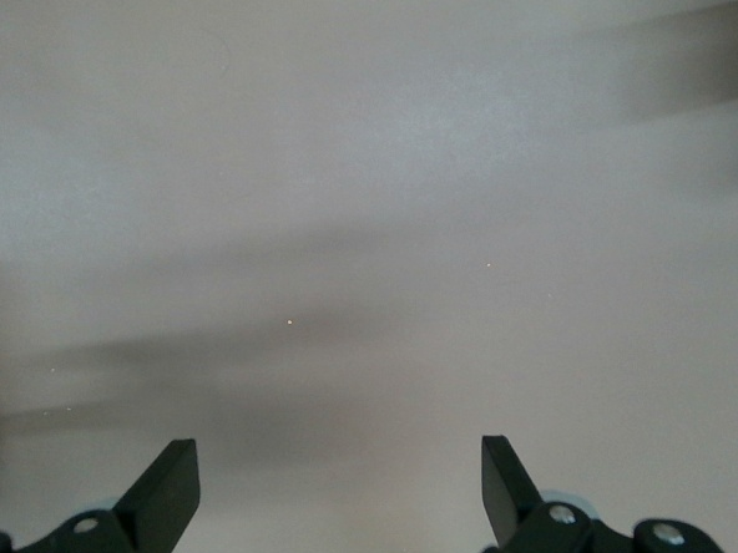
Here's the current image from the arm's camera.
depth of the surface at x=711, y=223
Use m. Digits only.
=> 0.543
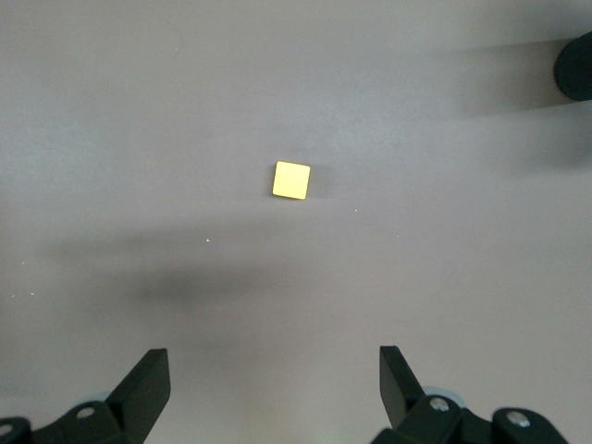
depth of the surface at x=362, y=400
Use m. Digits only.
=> 0.632
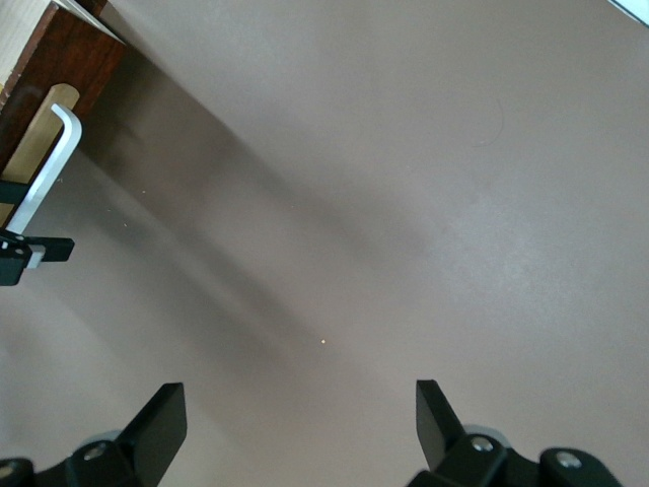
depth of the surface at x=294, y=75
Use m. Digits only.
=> 0.469
